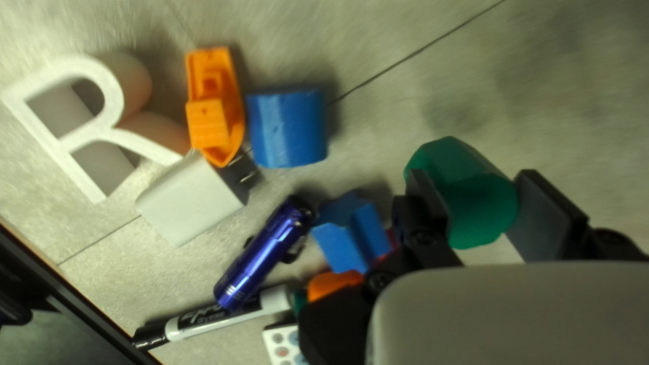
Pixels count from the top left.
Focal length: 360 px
I need to know which is nearer the camera, the green faceted block seen at 476,189 or the remote.
Answer: The green faceted block
The blue cylinder seen at 287,128 and the remote seen at 280,335: distance?
Answer: 16.4 centimetres
Could a parallel gripper set to 9 centimetres close around the blue cylinder seen at 287,128?
Answer: Yes
